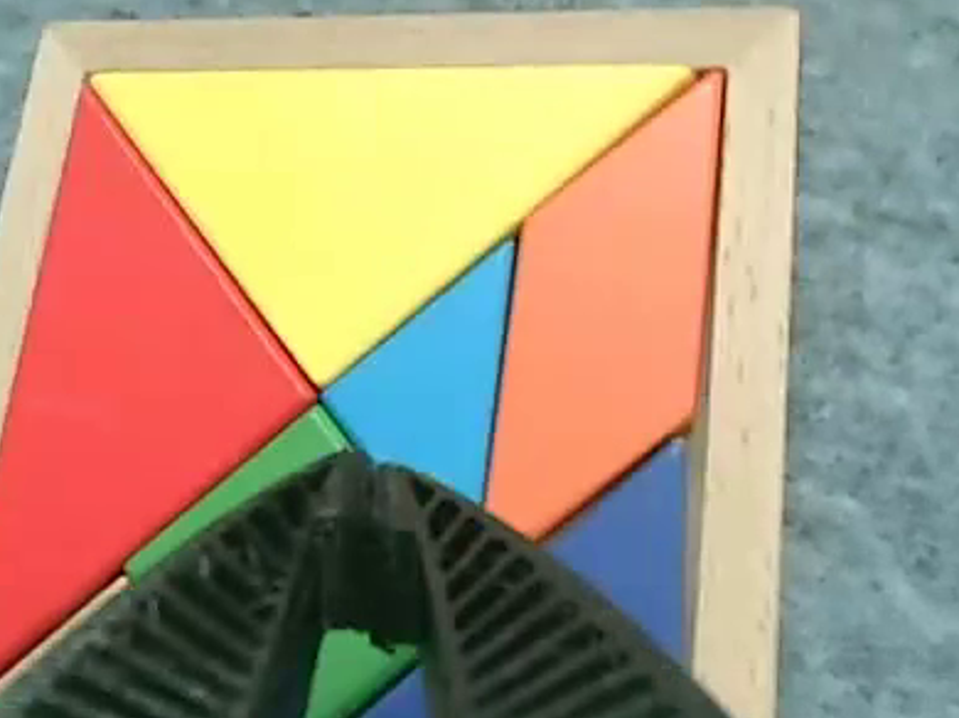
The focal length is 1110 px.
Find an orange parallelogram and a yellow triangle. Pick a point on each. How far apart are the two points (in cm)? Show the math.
Orange parallelogram: pixel (611, 303), depth: about 14.9 cm
Yellow triangle: pixel (367, 188), depth: about 16.3 cm
Offset across the image: about 3.8 cm
Depth offset = 16.3 - 14.9 = 1.4 cm
Straight-line distance = sqrt(offset across the image^2 + depth offset^2) = sqrt(3.8^2 + 1.4^2) = 4.0 cm
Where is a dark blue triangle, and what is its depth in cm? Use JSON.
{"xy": [625, 534], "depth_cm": 13.9}
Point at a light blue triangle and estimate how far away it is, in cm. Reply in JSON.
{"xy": [438, 387], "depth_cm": 15.1}
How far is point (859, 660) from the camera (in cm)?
13.7
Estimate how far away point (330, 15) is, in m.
0.184
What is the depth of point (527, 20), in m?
0.166
